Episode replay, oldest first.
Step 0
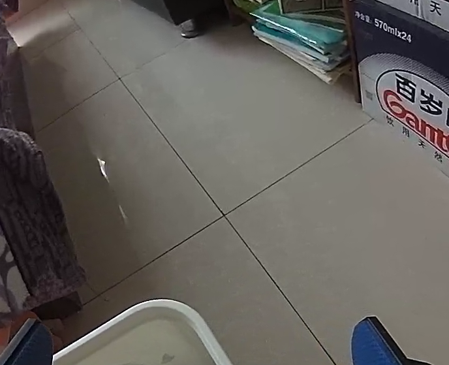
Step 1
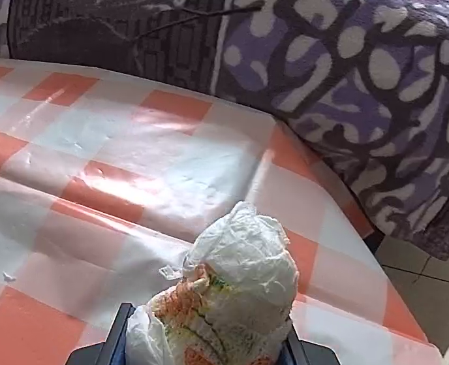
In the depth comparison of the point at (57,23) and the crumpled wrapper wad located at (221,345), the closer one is the crumpled wrapper wad located at (221,345).
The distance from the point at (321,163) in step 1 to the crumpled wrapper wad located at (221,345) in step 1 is 33 centimetres.
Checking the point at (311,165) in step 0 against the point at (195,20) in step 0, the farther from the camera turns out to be the point at (195,20) in step 0.
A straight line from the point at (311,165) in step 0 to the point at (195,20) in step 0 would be 61 centimetres long.
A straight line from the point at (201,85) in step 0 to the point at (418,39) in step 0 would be 54 centimetres long.
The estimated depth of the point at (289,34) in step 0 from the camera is 71 centimetres.
